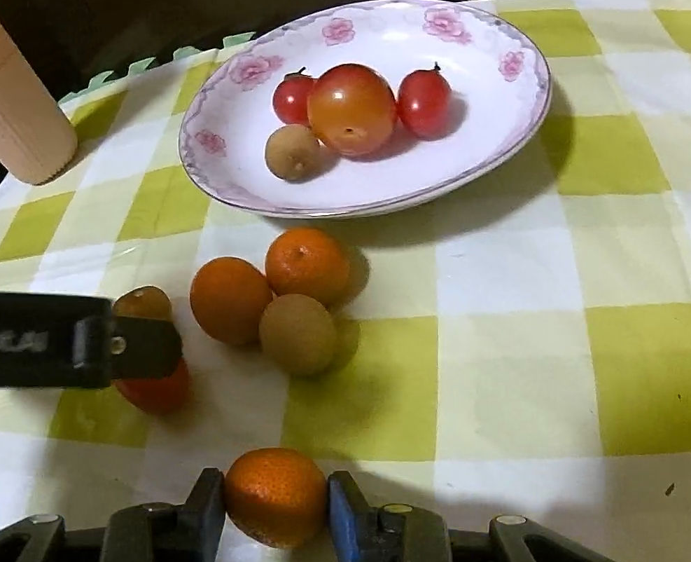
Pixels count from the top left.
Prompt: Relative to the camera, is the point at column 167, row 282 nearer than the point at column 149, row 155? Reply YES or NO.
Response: YES

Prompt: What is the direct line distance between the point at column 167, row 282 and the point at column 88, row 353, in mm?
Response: 123 mm

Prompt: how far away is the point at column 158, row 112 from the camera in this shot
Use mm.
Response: 334 mm

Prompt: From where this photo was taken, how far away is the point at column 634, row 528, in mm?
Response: 130 mm

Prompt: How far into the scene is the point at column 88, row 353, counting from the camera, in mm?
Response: 114 mm

